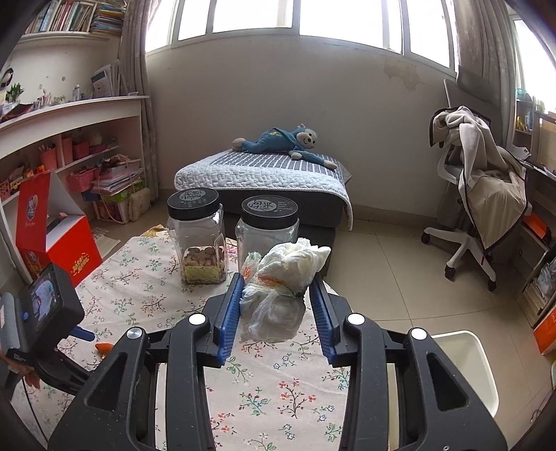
**Not the pixel distance, the real one: how far is the spot at (x=352, y=64) from the spot at (x=200, y=133)? Report lengths in metres.**
0.950

**camera to the spot at (x=215, y=176) distance pls
Report lengths in metres.**
0.637

**which one closer to camera, the spot at (x=200, y=133) or the spot at (x=315, y=298)?**
spot at (x=315, y=298)

**The spot at (x=130, y=168) nearer to the lens than the spot at (x=352, y=64)?**
No.

